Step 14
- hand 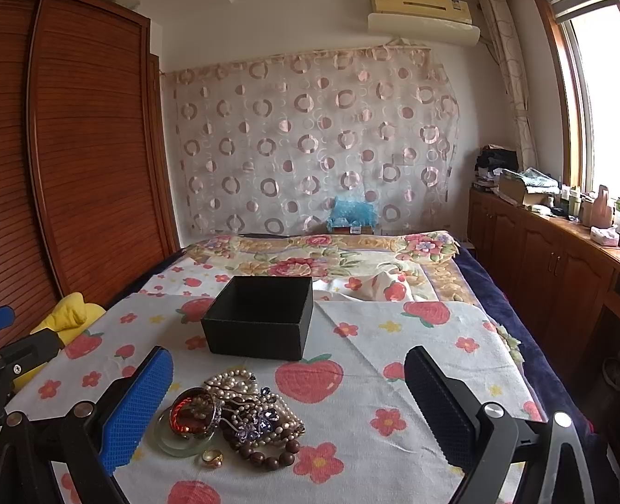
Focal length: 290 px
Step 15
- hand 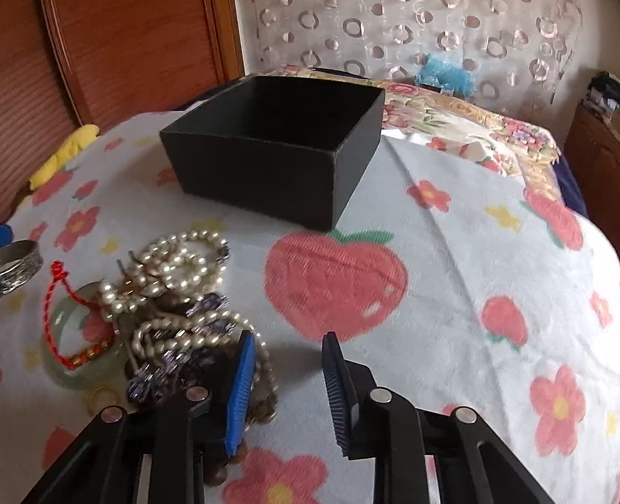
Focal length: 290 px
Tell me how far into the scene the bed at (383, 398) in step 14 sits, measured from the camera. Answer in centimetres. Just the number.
27.0

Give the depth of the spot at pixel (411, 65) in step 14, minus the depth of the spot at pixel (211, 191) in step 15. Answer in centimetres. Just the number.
154.4

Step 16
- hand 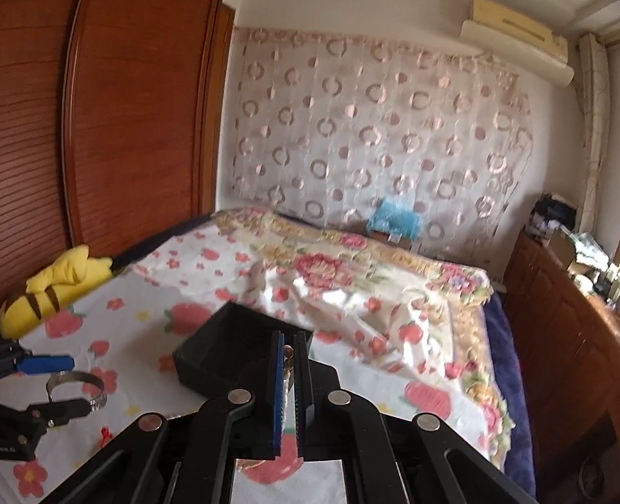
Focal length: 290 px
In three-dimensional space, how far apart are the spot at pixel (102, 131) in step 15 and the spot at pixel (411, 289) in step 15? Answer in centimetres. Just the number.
99.2

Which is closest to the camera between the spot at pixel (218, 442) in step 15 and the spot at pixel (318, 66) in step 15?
spot at pixel (218, 442) in step 15

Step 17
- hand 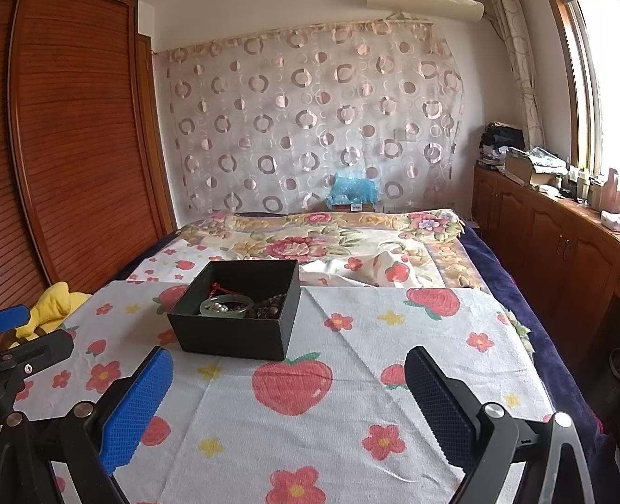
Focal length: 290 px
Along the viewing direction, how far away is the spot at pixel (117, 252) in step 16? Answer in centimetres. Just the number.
94.6

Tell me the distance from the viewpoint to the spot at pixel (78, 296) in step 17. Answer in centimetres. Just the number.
57.4

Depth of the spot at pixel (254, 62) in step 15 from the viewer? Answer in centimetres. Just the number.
189.5

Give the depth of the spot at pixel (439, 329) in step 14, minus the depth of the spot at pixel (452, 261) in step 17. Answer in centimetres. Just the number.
-63.3

